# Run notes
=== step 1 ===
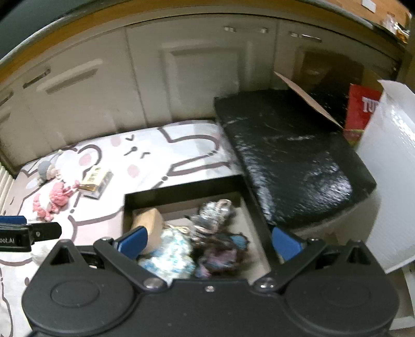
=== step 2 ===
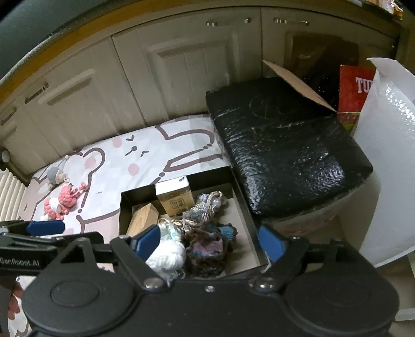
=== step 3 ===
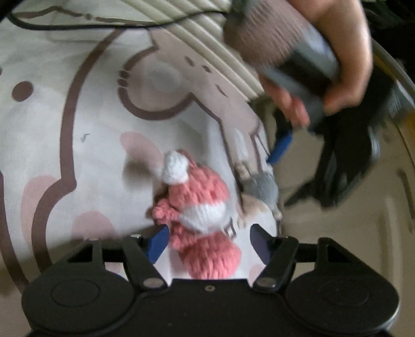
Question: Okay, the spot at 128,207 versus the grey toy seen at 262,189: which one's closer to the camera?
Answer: The spot at 128,207 sits closer.

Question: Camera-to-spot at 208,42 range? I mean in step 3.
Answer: It's 306 mm away.

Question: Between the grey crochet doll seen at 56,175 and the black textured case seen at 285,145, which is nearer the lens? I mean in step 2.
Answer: The black textured case is nearer the lens.

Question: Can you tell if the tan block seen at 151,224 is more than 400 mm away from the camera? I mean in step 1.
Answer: No.

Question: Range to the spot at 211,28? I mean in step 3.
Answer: 278 mm, roughly.

